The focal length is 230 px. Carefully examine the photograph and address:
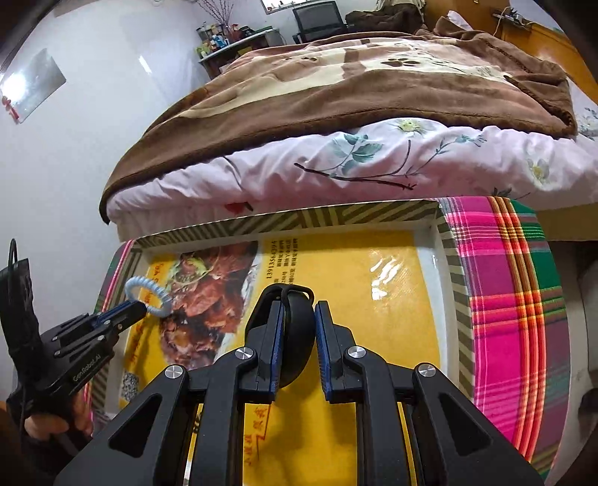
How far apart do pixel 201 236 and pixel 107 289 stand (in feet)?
0.76

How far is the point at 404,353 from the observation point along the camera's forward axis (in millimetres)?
125

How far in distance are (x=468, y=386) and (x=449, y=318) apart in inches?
1.98

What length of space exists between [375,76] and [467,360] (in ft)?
2.14

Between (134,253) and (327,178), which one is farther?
(327,178)

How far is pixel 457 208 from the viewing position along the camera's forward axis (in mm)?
165

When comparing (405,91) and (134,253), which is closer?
(134,253)

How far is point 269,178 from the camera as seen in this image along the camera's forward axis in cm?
37.8

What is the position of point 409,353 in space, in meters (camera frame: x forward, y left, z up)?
(0.124, -0.071, -0.065)

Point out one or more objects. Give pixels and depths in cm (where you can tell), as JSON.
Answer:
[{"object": "striped-rim box", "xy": [336, 217], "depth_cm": 17.0}, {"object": "black band bracelet", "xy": [297, 337]}]

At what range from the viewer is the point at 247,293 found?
18.4 centimetres

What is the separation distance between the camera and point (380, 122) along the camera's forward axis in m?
0.34

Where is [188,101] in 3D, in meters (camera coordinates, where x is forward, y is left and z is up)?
(0.661, 0.408, 0.560)

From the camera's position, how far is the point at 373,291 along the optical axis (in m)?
0.15

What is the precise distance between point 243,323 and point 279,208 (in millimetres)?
277

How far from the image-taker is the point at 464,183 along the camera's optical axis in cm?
27.9

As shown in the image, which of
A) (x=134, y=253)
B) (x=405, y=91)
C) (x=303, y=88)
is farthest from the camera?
(x=303, y=88)

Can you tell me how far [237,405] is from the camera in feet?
0.17
